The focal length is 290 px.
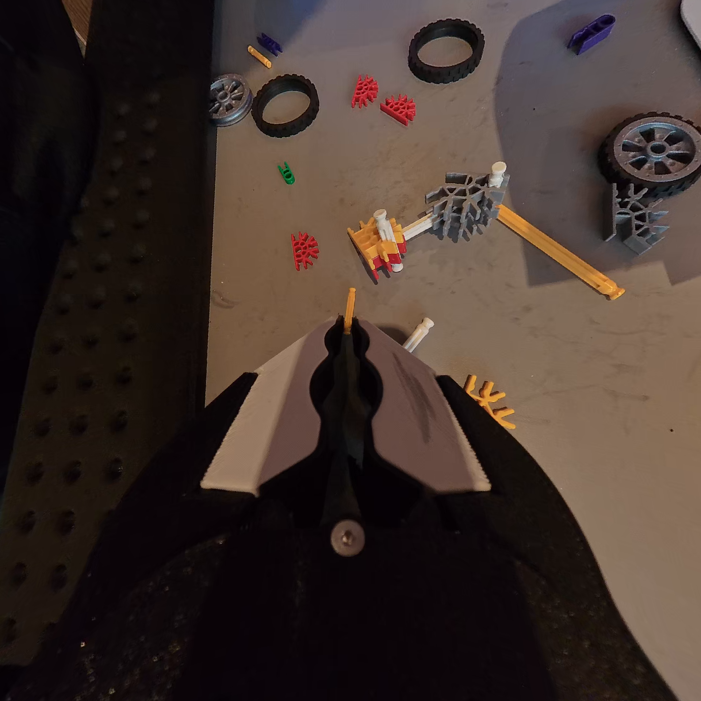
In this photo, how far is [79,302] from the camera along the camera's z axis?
16.2 cm

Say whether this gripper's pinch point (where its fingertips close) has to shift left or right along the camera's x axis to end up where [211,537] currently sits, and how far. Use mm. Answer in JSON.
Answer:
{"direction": "left", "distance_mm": 26}

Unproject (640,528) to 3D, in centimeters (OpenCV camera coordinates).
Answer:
(11.6, 7.1, 11.7)

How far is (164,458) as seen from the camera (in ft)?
0.225

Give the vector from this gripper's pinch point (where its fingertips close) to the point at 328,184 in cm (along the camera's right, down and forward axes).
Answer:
(-1.4, -8.7, 2.8)

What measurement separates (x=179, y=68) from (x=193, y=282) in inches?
5.86

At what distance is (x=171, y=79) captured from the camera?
0.621 ft

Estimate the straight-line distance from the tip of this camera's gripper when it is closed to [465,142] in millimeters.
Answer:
127

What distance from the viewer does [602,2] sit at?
7.00 inches

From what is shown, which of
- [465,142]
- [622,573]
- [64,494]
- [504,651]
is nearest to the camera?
[504,651]

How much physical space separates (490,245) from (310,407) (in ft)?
0.434

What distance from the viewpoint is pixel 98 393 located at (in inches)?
5.78

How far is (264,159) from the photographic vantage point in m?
0.192

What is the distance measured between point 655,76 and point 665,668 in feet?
0.907

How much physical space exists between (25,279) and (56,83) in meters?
0.114

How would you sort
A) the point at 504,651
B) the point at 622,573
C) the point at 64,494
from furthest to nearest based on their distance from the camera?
1. the point at 64,494
2. the point at 622,573
3. the point at 504,651

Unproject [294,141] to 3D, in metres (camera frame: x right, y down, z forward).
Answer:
(-0.036, -0.136, 0.192)

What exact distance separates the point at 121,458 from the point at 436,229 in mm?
193

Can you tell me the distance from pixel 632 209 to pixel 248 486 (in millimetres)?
204

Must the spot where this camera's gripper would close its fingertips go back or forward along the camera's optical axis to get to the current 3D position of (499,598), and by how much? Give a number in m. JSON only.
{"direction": "back", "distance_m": 0.108}

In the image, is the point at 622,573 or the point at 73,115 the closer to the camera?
the point at 622,573

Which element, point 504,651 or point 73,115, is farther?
point 73,115

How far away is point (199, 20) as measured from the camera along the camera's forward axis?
0.208m

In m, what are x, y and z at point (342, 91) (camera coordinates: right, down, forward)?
(-0.005, -0.171, 0.195)

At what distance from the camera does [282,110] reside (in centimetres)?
20.0

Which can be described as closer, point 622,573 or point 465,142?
point 622,573

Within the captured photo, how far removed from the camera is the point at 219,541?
0.167 feet
